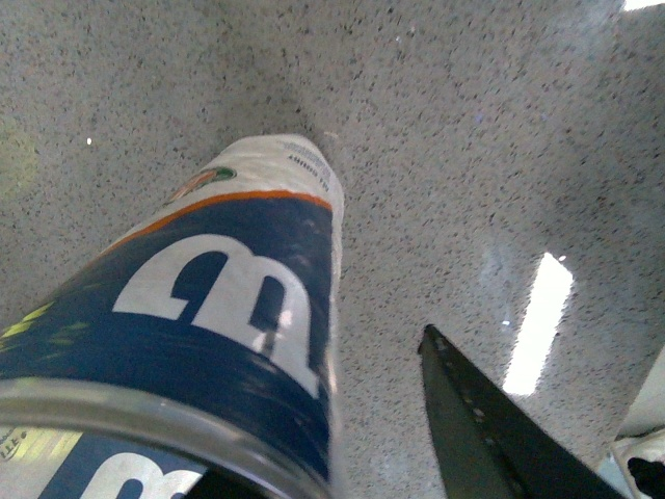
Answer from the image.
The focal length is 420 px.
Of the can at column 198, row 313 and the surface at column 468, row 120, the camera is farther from the surface at column 468, row 120.
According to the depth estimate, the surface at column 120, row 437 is 61mm from the camera.
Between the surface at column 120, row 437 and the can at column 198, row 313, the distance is 21mm.
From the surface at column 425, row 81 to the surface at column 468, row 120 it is 31mm.
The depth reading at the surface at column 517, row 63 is 212mm.
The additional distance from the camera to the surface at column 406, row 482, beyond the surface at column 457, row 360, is 266mm.
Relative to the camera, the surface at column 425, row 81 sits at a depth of 221mm.
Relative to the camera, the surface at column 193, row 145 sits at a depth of 249mm.
